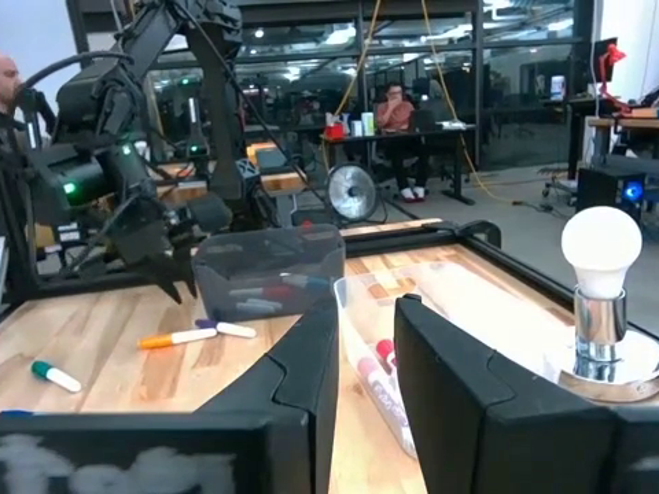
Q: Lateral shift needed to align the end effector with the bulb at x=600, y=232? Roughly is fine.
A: I'd say 0.21 metres to the right.
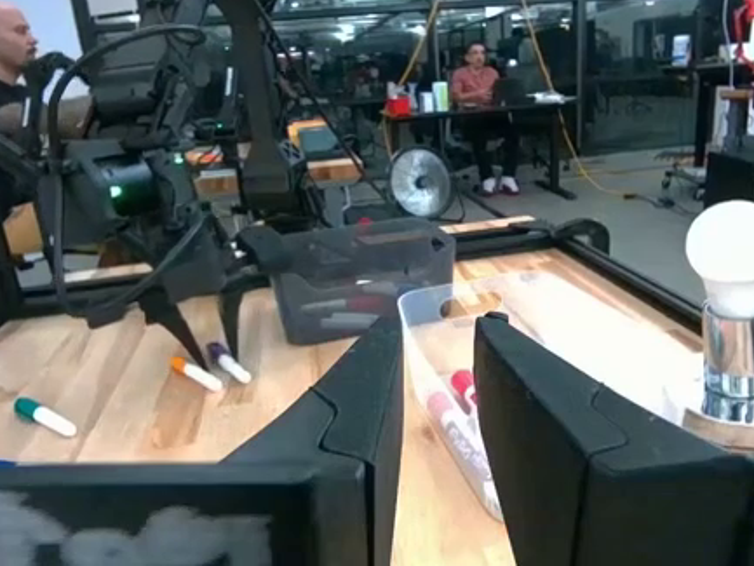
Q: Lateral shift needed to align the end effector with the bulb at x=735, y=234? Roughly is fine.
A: I'd say 0.21 metres to the right.
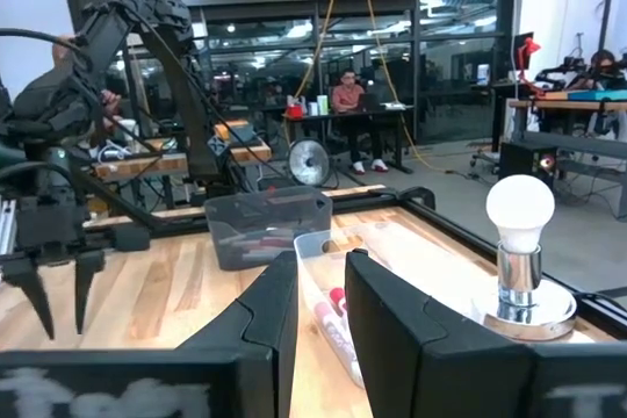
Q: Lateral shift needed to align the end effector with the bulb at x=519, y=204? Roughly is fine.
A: I'd say 0.20 metres to the right.
